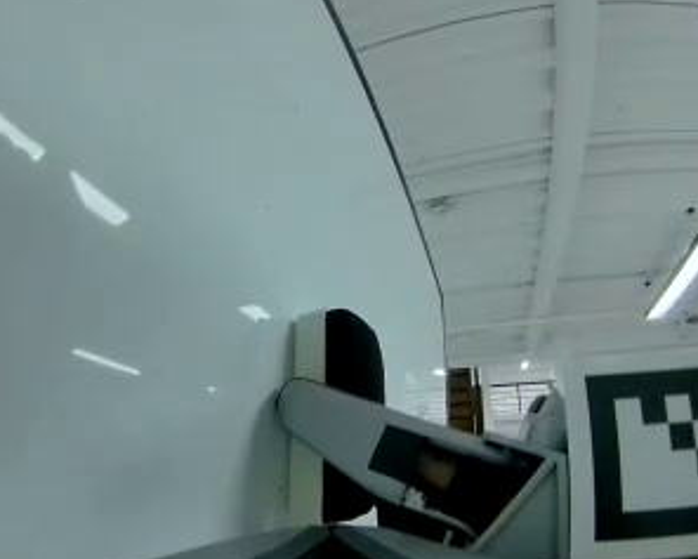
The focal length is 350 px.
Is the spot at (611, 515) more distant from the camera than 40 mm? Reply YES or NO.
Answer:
YES
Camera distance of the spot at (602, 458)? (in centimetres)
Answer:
8.1 cm
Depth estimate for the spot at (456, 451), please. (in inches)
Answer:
4.5 in
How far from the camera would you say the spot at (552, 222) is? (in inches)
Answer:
95.3 in
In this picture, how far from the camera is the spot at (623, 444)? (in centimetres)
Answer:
8.1 cm
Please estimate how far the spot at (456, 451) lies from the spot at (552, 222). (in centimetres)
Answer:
274.7 cm
